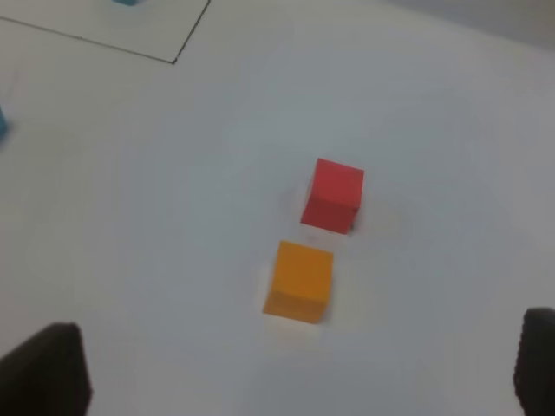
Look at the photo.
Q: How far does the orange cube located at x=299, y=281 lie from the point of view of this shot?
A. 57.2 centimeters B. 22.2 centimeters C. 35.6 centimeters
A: C
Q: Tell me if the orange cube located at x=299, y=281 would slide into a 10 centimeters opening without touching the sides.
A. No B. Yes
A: B
